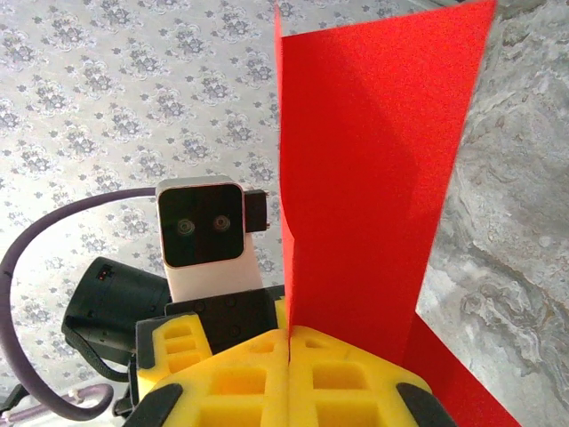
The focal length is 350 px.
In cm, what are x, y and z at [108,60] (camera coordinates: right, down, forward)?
(-30.0, -25.8, 58.1)

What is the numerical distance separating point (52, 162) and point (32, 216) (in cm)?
10.8

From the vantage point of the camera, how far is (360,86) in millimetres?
77

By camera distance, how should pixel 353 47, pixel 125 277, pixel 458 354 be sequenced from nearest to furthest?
1. pixel 353 47
2. pixel 125 277
3. pixel 458 354

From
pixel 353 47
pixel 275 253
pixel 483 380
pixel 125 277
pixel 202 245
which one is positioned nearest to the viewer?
pixel 353 47

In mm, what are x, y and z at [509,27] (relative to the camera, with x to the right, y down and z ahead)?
(290, -241, 444)

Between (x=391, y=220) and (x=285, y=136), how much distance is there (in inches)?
1.34

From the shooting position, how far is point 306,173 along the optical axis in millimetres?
84

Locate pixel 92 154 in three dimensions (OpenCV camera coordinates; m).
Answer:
(-0.339, -0.105, 0.606)

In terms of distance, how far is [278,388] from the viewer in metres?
0.062

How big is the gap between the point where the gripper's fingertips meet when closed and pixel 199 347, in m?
0.053

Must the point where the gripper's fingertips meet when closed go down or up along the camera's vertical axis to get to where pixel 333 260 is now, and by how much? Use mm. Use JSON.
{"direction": "up", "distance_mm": 23}

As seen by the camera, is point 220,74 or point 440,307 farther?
point 220,74

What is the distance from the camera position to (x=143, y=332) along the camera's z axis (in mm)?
140

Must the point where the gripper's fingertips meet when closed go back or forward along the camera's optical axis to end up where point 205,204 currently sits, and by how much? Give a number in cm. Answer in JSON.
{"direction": "forward", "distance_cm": 8.2}

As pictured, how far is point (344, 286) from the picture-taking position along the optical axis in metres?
0.094

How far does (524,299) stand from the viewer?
30.6cm

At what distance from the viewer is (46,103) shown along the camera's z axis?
0.579m

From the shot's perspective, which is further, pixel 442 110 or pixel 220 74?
pixel 220 74

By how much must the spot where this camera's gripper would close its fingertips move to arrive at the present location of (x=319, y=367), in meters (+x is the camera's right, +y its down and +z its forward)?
(0.006, -0.004, -0.023)

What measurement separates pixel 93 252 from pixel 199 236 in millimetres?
548

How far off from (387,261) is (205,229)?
110 millimetres

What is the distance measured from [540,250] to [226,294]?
0.286 metres

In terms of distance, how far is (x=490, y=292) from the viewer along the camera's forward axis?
344mm

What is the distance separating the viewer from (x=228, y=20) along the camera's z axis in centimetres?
60.6

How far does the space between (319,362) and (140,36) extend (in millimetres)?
658

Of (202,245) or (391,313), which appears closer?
(391,313)
